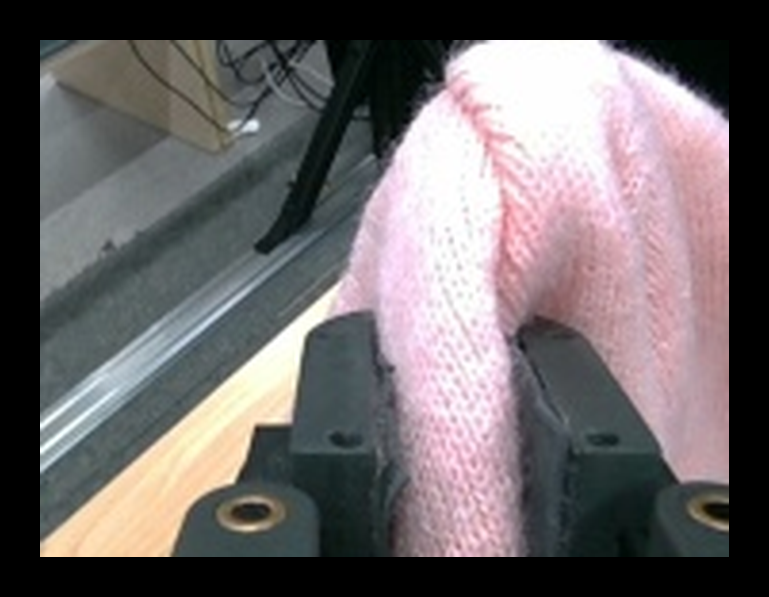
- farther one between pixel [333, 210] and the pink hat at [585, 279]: Pixel [333, 210]
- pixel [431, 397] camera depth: 9 centimeters
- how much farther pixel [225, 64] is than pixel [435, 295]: 168 centimeters
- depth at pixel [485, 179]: 10 centimeters
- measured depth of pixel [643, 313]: 12 centimeters
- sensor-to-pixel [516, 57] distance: 11 centimeters
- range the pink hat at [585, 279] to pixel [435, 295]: 2 centimeters
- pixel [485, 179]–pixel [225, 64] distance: 177 centimeters
